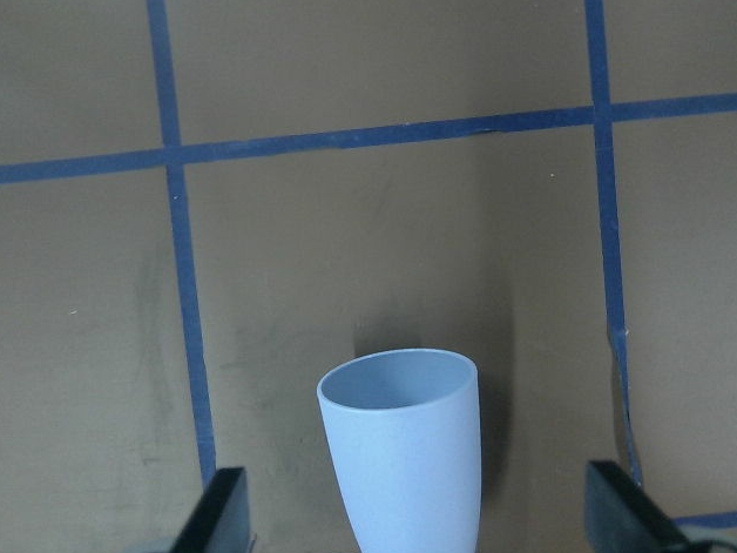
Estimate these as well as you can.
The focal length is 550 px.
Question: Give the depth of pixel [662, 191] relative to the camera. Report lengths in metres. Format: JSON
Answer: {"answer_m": 0.298}

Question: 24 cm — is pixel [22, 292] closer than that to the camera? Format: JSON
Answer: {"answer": false}

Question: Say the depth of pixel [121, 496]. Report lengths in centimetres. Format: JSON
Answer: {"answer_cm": 31.4}

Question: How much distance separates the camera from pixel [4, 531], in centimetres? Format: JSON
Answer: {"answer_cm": 31.6}

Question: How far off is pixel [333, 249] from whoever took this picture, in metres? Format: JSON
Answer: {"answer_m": 0.302}

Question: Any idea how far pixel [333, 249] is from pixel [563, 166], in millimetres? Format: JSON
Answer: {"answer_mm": 134}

